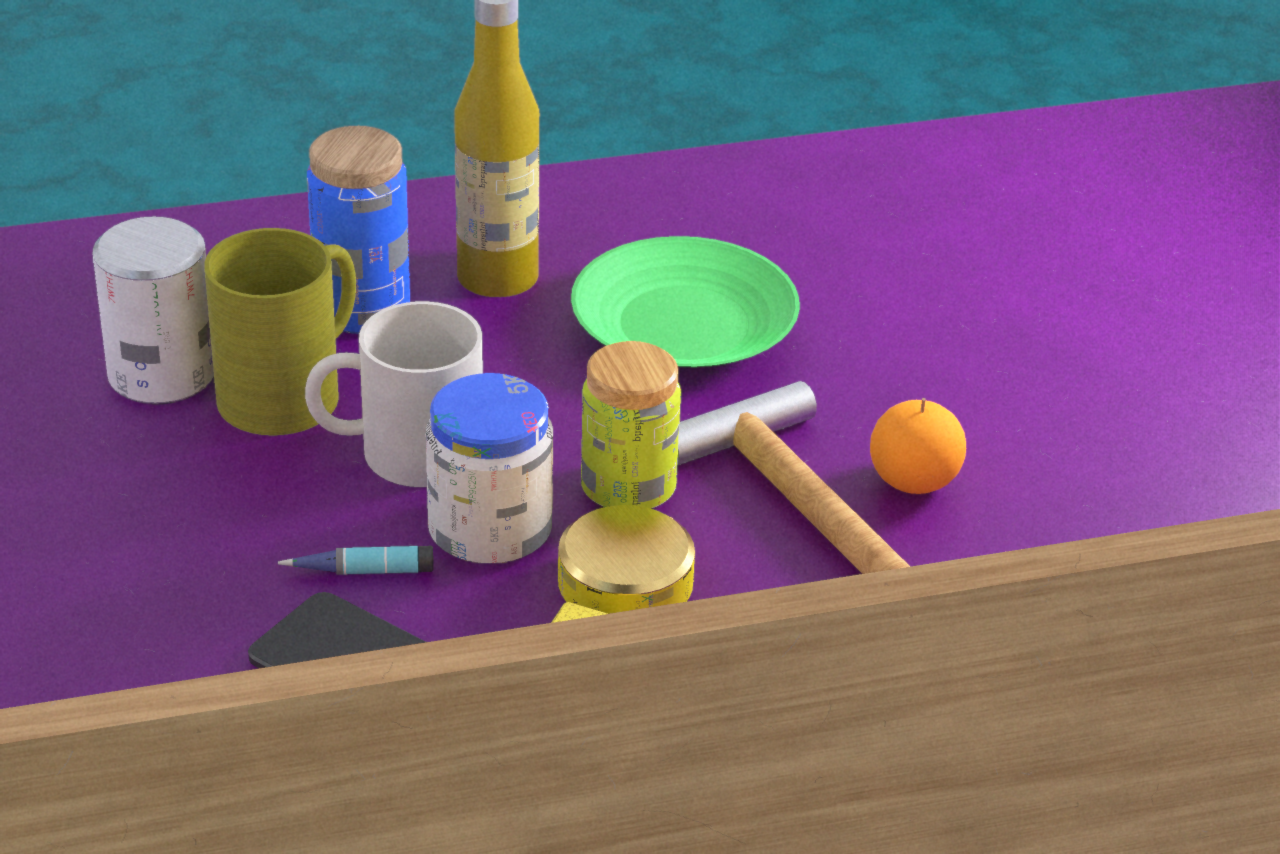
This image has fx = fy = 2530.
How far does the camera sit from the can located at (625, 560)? 1.56 m.
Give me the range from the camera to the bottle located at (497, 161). 1.77 m.
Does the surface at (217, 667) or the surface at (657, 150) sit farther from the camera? The surface at (657, 150).
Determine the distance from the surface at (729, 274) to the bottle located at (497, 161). 0.20 m.
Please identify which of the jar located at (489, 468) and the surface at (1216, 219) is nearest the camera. The jar located at (489, 468).
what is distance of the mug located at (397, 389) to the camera 1.62 m.
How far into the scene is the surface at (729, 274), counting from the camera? 1.85 m.
